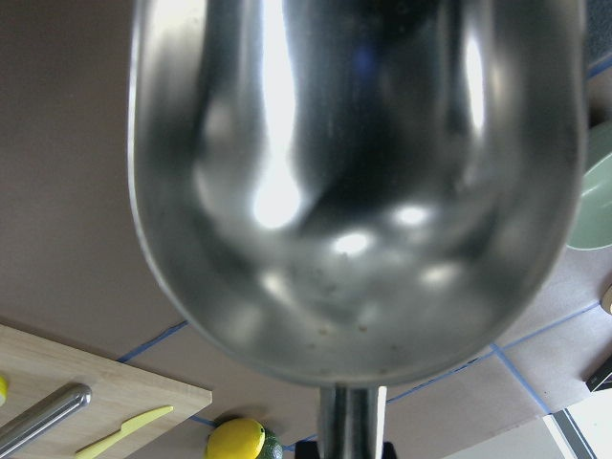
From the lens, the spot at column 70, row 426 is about 21.4 inches away.
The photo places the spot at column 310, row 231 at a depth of 4.5 inches.
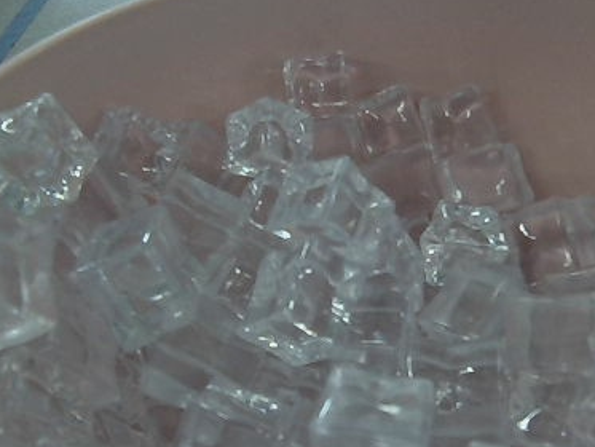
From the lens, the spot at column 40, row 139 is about 7.4 inches away.
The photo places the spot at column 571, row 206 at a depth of 7.9 inches.
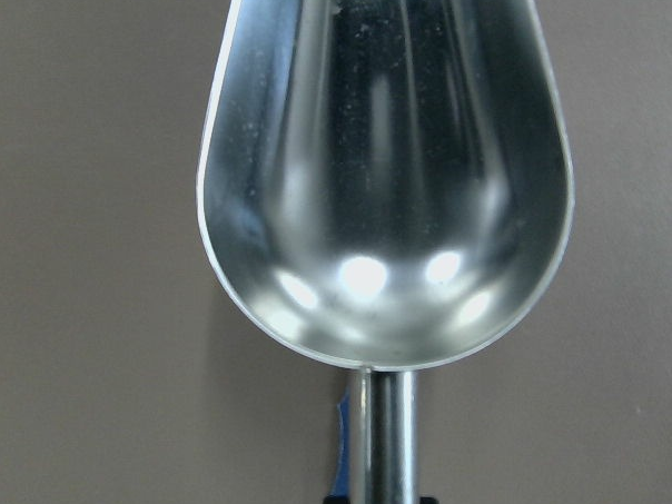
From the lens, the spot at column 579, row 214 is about 8.6 inches away.
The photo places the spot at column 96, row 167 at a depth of 8.9 inches.
